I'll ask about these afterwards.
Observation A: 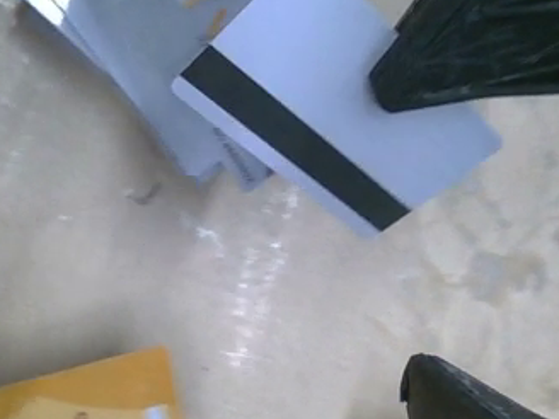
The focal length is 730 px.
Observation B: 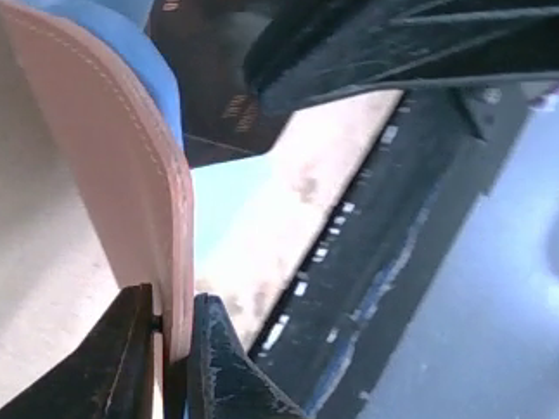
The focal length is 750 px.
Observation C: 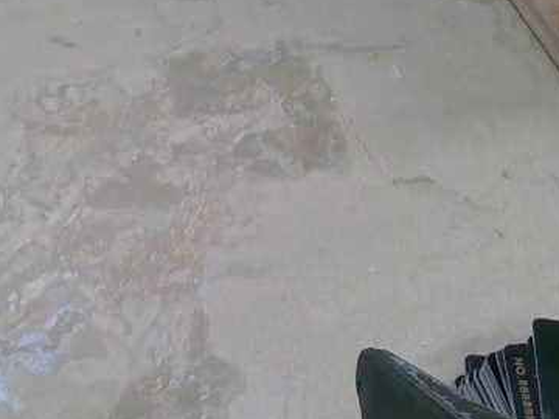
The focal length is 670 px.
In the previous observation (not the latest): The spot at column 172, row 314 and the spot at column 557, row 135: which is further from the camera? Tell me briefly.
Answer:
The spot at column 557, row 135, I'd say.
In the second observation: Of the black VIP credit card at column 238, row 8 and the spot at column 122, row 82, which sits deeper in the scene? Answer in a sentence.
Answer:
The black VIP credit card at column 238, row 8 is further away.
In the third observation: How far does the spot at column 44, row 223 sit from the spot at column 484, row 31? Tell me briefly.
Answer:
Straight line: 23.3 centimeters.
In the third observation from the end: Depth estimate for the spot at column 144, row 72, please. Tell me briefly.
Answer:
Looks like 26.7 centimeters.
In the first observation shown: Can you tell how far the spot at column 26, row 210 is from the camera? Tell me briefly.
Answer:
Looks like 28.0 centimeters.
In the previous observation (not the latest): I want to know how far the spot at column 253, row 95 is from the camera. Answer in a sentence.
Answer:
That's 17.9 centimeters.
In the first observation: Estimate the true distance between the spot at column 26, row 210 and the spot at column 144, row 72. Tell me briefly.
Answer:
Roughly 7.1 centimeters.
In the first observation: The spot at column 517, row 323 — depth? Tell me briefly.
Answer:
About 37.0 centimeters from the camera.
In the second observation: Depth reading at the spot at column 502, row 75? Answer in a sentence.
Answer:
It's roughly 18.0 centimeters from the lens.
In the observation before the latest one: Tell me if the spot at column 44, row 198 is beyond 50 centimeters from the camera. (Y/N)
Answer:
N
